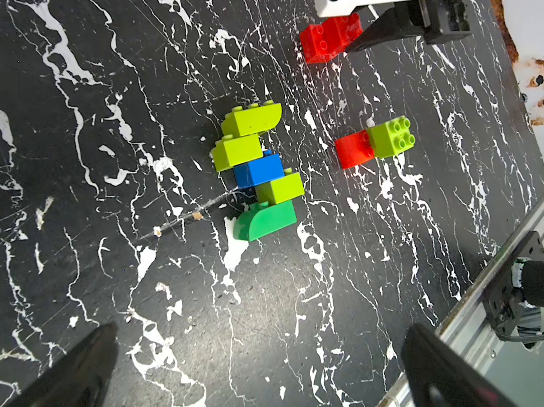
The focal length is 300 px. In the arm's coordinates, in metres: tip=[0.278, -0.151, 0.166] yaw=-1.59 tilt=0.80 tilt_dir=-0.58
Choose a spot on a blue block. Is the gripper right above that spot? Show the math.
Blue block: pixel (264, 169)
Spot straight below the gripper: (167, 279)
Gap right in the image ≈ 0.065 m
Gap up in the image ≈ 0.080 m
Image right, in the arm's axes = (cos(yaw), sin(yaw)) = (cos(-1.59), sin(-1.59)) = (-0.019, -1.000)
Image up, in the arm's axes = (-sin(yaw), cos(yaw)) = (1.000, -0.019)
Move = gap right * image right + gap up * image up = 0.065 * (-0.019, -1.000) + 0.080 * (1.000, -0.019) = (0.079, -0.067) m
New position = tip + move = (0.278, -0.151) + (0.079, -0.067) = (0.357, -0.218) m
Distance to move = sqrt(0.079^2 + (-0.067)^2) = 0.104 m
Lined up (within 0.02 m)? 0.104 >= 0.02, so no
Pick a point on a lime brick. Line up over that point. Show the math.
Lime brick: pixel (282, 189)
Spot straight below the gripper: (167, 279)
Gap right in the image ≈ 0.083 m
Gap up in the image ≈ 0.066 m
Image right, in the arm's axes = (cos(yaw), sin(yaw)) = (cos(-1.59), sin(-1.59)) = (-0.019, -1.000)
Image up, in the arm's axes = (-sin(yaw), cos(yaw)) = (1.000, -0.019)
Move = gap right * image right + gap up * image up = 0.083 * (-0.019, -1.000) + 0.066 * (1.000, -0.019) = (0.064, -0.084) m
New position = tip + move = (0.278, -0.151) + (0.064, -0.084) = (0.342, -0.235) m
Distance to move = sqrt(0.064^2 + (-0.084)^2) = 0.106 m
Lined up to begin with (within 0.02 m)? 0.106 >= 0.02, so no
